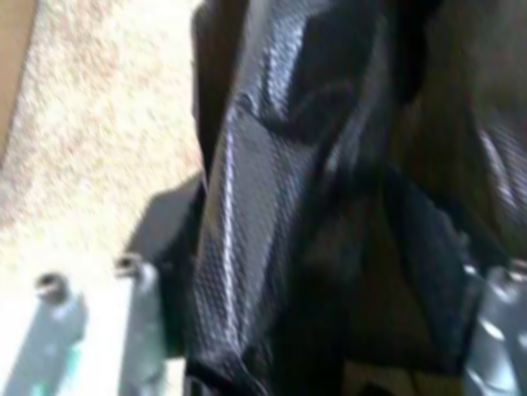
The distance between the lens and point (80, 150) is 0.321 m.
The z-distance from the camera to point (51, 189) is 0.313 m.
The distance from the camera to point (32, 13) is 0.321 m.
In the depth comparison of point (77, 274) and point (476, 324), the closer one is point (476, 324).
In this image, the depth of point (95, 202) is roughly 0.317 m.
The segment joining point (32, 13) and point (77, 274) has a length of 0.185 m.
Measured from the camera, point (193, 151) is 0.336 m away.
